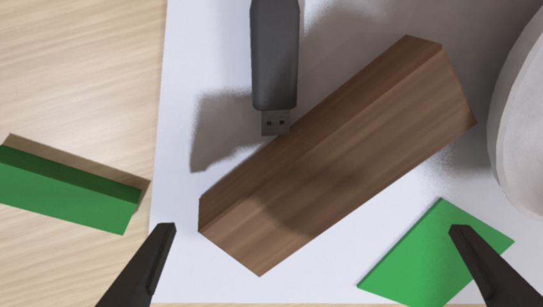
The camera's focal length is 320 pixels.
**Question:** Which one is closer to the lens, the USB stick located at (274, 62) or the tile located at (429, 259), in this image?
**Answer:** the USB stick

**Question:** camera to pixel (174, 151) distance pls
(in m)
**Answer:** 0.136 m

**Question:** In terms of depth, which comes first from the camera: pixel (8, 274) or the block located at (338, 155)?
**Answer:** the block located at (338, 155)

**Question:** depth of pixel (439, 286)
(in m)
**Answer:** 0.211 m

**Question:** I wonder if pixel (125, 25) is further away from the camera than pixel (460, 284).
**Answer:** no

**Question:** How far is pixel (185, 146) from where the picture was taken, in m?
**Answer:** 0.136 m

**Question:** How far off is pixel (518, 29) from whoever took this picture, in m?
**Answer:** 0.137 m

